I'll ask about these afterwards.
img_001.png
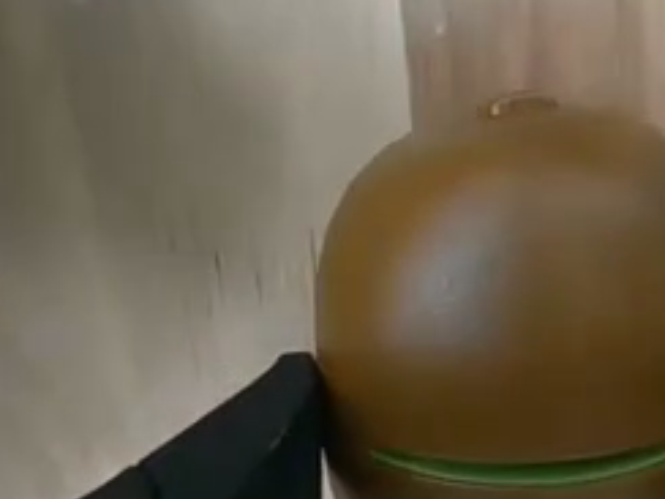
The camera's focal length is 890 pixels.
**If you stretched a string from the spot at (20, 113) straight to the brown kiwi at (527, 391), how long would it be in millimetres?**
approx. 75 mm

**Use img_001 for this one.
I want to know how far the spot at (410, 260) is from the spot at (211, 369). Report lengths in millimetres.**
approx. 56 mm

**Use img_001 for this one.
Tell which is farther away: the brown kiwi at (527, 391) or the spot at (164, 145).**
the spot at (164, 145)

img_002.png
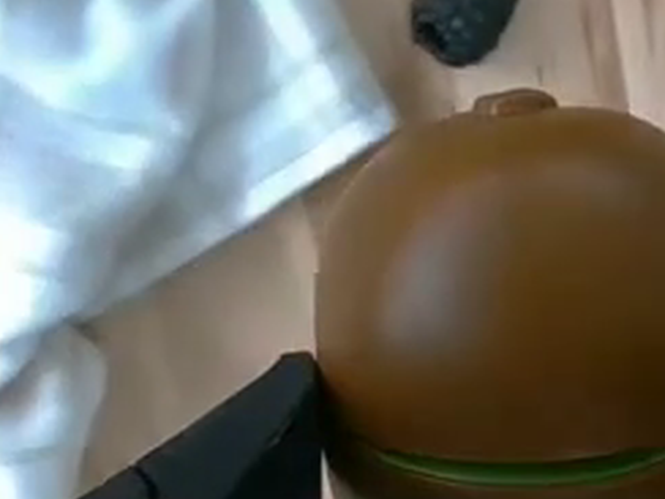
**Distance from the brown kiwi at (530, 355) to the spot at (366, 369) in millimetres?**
approx. 17 mm

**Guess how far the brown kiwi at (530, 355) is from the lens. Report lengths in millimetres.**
approx. 85 mm

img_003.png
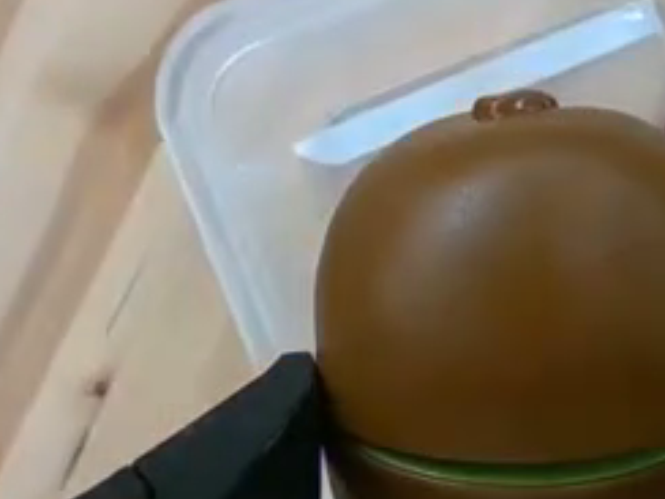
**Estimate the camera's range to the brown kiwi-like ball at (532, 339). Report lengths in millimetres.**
approx. 85 mm

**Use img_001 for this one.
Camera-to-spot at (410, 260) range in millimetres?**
approx. 89 mm

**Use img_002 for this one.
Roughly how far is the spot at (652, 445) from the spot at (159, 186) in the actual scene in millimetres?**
approx. 153 mm

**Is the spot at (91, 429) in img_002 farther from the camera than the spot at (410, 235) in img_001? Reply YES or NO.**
YES

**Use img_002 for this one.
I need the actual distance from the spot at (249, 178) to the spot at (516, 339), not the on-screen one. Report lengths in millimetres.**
approx. 149 mm

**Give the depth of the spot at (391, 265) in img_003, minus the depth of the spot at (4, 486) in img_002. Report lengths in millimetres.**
-121 mm

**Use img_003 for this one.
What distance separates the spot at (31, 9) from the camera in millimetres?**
approx. 298 mm

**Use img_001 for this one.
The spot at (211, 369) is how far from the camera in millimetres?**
approx. 135 mm

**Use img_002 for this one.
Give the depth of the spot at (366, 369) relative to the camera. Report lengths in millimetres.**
approx. 92 mm

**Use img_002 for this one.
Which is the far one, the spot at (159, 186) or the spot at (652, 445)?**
the spot at (159, 186)

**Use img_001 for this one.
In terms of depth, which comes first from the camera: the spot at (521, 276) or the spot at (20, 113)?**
the spot at (521, 276)

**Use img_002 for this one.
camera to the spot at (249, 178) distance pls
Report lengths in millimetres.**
approx. 226 mm

